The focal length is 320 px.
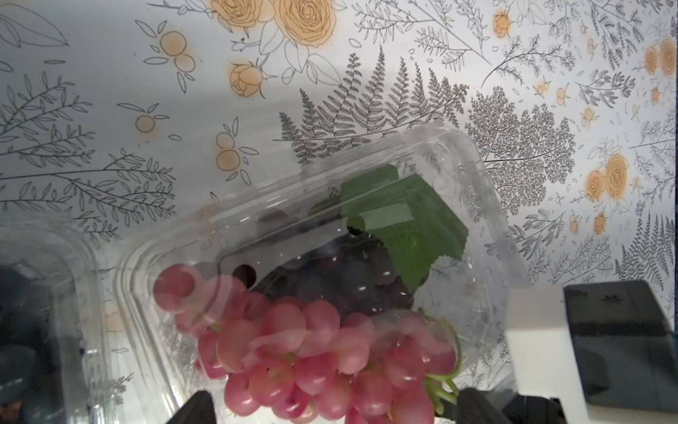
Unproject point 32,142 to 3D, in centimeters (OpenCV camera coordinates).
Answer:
(-13.9, -2.9, 14.5)

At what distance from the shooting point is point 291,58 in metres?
0.20

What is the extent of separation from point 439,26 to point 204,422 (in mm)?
269

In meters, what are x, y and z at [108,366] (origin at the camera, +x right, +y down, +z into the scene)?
(-0.115, 0.072, 0.159)

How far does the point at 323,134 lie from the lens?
20.8 cm

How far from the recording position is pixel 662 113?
1.315 ft

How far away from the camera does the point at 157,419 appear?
6.64 inches

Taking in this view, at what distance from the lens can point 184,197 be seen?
17.3 cm

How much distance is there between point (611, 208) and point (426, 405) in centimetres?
34.9

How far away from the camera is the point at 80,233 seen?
0.502ft

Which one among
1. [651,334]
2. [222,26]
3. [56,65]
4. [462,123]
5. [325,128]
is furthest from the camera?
[462,123]

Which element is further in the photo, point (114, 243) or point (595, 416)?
point (114, 243)

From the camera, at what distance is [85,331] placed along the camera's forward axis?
0.506 ft

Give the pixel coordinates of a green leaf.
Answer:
(405, 217)

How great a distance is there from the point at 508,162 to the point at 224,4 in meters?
0.24

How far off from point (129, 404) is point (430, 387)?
0.15m

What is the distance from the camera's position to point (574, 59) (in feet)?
1.06

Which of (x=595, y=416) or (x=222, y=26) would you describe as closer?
(x=595, y=416)
